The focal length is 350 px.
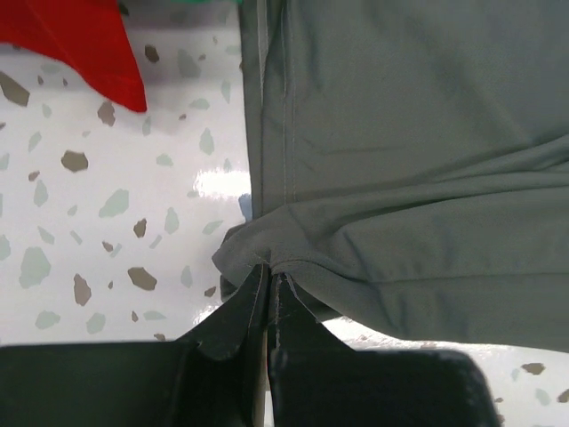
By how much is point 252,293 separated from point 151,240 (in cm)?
14.2

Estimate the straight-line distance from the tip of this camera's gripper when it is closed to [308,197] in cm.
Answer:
8.5

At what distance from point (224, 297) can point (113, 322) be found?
77mm

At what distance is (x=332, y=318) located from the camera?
0.220 metres

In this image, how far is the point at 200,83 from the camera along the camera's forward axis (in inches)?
9.06

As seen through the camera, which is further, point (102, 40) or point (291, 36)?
point (291, 36)

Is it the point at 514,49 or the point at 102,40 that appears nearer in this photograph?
the point at 102,40

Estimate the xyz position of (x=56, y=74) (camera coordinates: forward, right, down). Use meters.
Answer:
(0.235, -0.160, -0.097)

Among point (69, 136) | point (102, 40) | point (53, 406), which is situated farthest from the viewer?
point (69, 136)

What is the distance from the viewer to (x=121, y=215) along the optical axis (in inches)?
9.05

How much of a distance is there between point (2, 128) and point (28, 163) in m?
0.031

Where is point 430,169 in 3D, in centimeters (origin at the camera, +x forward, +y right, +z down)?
(22.1, 9.0, -3.0)

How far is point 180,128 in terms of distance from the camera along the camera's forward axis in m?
0.230

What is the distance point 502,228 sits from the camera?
0.215 metres

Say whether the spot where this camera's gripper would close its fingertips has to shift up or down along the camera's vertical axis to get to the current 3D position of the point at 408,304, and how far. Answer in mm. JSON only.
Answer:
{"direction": "down", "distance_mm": 31}

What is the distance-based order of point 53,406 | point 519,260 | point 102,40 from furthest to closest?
point 519,260
point 102,40
point 53,406

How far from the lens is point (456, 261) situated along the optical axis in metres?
0.214

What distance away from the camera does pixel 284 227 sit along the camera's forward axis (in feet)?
0.714

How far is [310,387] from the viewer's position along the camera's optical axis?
0.031 meters

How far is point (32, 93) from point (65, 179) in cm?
6.4

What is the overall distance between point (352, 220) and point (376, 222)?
15 millimetres

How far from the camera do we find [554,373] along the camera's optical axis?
0.214 metres

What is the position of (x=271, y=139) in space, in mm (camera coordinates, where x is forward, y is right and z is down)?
(226, -12, -50)

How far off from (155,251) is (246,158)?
86 millimetres

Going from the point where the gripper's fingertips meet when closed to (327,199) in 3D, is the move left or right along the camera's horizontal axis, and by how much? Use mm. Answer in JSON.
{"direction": "right", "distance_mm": 32}

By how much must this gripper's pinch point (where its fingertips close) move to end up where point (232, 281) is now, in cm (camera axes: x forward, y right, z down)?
(7.2, -2.9, 1.7)

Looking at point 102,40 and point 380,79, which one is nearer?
point 102,40
